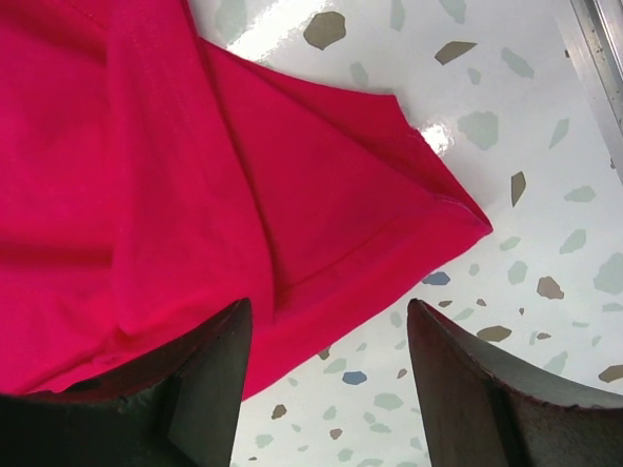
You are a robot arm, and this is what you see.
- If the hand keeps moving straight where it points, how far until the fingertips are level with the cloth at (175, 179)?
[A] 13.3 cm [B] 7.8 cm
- B
